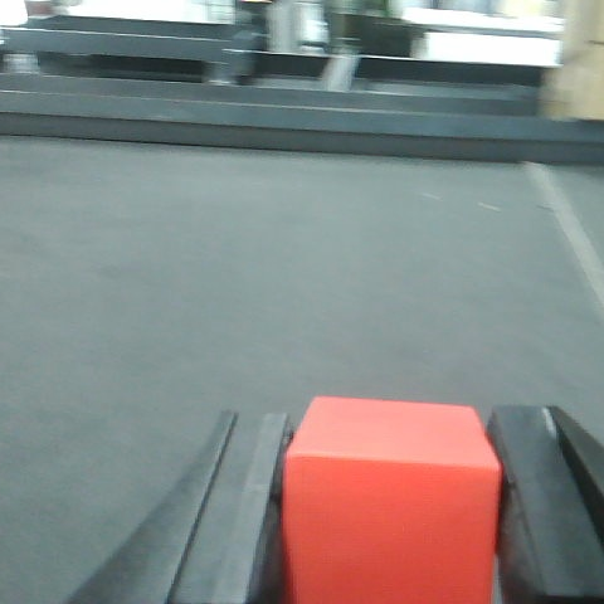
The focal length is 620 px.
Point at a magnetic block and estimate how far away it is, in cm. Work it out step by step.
Location: (391, 491)
Edges: (283, 500), (497, 500)
Span in pixels = 497 - 283 = 214 px
Real span: about 3.2 cm
Depth = focal length * real span / span in pixels = 620 * 3.2 / 214 = 9.3 cm
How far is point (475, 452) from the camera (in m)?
0.097
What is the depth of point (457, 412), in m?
0.116
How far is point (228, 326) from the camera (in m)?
0.642
